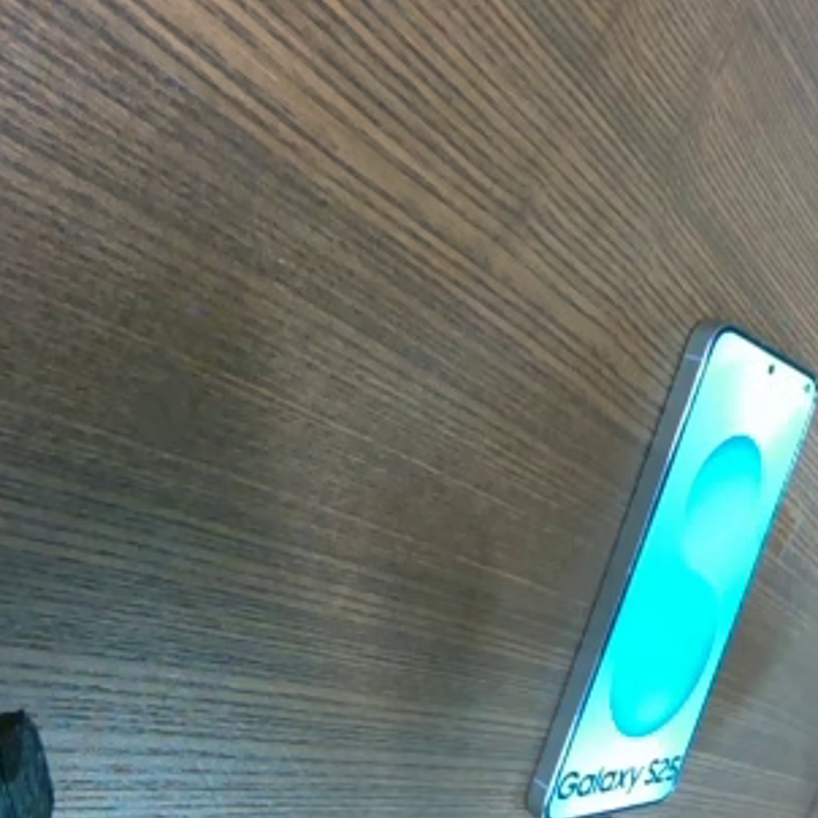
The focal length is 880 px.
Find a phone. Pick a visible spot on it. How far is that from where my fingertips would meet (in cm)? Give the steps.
Where the fingertips would meet: pixel (476, 763), depth ≈ 9.5 cm
Phone: pixel (740, 404), depth ≈ 24.7 cm
Forward = object depth - fingertip depth = 24.7 - 9.5 = 15.2 cm
Right of the fingertips ≈ 7.3 cm
Down from the fingertips ≈ -4.7 cm
Distance = √(forward² + right² + down²) = √(15.2² + 7.3² + (-4.7)²) = 17.5 cm
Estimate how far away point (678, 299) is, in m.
0.226
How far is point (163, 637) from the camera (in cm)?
14.8
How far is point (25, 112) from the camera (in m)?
0.112
